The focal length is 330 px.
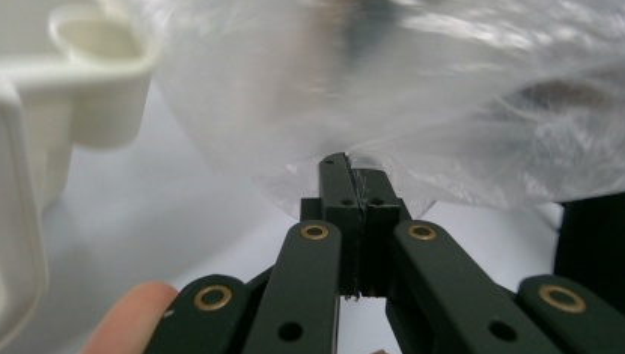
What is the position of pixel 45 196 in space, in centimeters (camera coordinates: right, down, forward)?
(-8.7, 0.6, 10.6)

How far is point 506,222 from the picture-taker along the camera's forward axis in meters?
0.269

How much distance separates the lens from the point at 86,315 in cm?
10.0

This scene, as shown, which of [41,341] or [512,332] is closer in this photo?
[512,332]

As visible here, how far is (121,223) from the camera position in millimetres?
121

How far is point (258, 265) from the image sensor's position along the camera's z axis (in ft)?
0.450

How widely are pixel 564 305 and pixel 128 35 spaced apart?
0.324 ft

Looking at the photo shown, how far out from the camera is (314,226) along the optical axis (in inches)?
3.07

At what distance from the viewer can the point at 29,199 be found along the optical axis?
0.060 m

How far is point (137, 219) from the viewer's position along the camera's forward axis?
0.124m

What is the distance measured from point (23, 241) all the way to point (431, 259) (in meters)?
0.082

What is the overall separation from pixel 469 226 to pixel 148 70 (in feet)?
0.759

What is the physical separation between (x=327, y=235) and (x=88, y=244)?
0.089 m

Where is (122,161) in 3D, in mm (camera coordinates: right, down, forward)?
(-80, -6, 136)

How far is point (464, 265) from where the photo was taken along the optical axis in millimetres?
64

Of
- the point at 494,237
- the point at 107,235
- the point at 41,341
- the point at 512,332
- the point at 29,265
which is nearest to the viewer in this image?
the point at 512,332

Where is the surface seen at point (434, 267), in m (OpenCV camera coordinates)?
(0.024, 0.017, 0.063)

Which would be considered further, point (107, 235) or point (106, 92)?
point (107, 235)

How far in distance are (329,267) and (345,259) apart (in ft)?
0.076

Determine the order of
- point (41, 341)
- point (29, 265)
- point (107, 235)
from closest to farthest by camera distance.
point (29, 265) < point (41, 341) < point (107, 235)

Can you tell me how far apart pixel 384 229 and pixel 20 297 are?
85 mm

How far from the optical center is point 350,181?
0.321ft

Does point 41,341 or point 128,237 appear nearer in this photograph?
point 41,341
